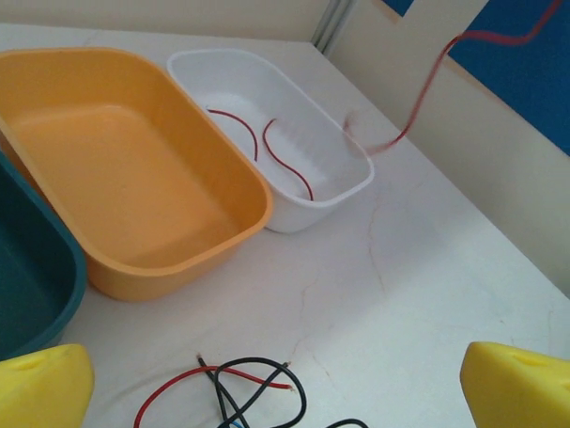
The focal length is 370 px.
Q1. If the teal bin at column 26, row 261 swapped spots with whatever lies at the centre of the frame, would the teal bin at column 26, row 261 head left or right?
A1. right

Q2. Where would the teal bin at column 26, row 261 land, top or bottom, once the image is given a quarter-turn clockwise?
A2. top

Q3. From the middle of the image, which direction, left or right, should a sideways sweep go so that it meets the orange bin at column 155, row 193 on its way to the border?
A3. left

